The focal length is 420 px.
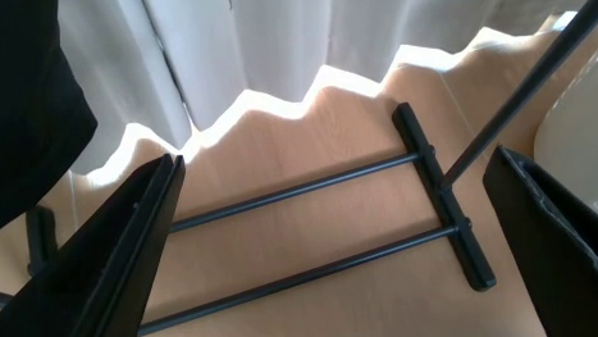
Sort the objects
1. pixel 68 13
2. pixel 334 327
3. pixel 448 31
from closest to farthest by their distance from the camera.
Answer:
pixel 68 13, pixel 334 327, pixel 448 31

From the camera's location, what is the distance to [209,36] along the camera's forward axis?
668 millimetres

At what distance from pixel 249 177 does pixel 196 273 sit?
215mm

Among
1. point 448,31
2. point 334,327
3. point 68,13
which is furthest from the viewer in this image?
point 448,31

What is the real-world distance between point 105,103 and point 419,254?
2.045 feet

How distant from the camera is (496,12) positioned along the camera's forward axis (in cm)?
92.3

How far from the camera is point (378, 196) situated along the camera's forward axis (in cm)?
83.8

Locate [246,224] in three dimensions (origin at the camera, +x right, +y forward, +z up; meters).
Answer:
(-0.102, 0.811, -0.109)

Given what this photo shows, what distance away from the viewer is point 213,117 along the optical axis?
0.850m

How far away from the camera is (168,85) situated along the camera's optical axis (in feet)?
2.217

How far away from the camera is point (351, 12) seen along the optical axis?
769mm

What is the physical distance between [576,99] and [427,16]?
325 mm

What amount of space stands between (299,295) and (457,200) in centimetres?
36.8

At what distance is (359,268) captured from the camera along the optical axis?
30.51 inches

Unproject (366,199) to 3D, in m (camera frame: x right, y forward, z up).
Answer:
(0.135, 0.837, -0.061)

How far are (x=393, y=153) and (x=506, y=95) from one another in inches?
12.18

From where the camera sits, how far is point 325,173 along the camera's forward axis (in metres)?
0.862

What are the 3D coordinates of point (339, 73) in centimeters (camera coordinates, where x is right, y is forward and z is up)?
(9.0, 93.3, 20.9)

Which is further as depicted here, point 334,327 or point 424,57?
point 424,57

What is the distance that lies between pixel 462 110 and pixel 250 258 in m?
0.564

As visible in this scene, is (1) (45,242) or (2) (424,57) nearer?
(1) (45,242)

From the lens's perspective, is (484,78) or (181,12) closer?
(181,12)

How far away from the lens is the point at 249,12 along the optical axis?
0.675 meters
